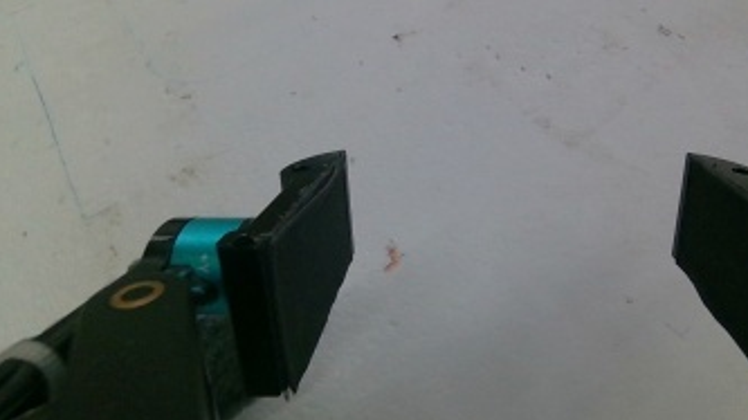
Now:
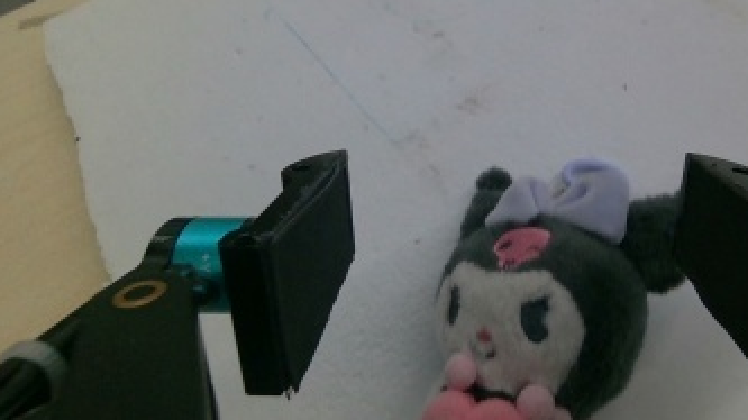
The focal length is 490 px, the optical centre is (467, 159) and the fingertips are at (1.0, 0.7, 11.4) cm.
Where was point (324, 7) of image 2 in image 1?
[83, 63]
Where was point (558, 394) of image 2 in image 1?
out of view
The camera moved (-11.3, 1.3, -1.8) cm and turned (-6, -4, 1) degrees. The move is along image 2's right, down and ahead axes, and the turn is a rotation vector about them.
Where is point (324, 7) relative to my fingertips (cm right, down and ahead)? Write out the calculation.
Match in image 1: (83, 63)
Lens distortion: small
With the camera's turn undone = (83, 63) rotated by (6, 4, -1) degrees = (125, 21)
Shift in x = 125 - 324 = -199 px
Pixels from centre = 125 - 467 = -342 px
Depth = (focal length · move right - pixels from centre · move ahead) / shift = (490 · (-11.3) - (-342) · (-1.8)) / (-199) = (-5537 - 615.6) / (-199) = -6152.6 / (-199) = 30.9 cm
Right of the camera = (x - centre x) · depth / focal length = (324 - 467) · 30.9 / 490 = -9.0 cm
Down from the camera = (y - centre y) · depth / focal length = (7 - 159) · 30.9 / 490 = -9.6 cm
Offset = (right, down, depth) - fingertips = (-9.0, -9.6, 30.9) - (1.0, 0.7, 11.4) = (-10.0, -10.3, 19.5) cm
Between the fingers? no
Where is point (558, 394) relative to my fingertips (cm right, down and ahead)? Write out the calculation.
Match in image 1: out of view, so can't triangulate
Estimated depth ≈ 12.8 cm
Right of the camera = (x - centre x) · depth / focal length = (558 - 467) · 12.8 / 490 = 2.4 cm
Down from the camera = (y - centre y) · depth / focal length = (394 - 159) · 12.8 / 490 = 6.1 cm
Offset = (right, down, depth) - fingertips = (2.4, 6.1, 12.8) - (1.0, 0.7, 11.4) = (1.4, 5.4, 1.4) cm
Between the fingers? no
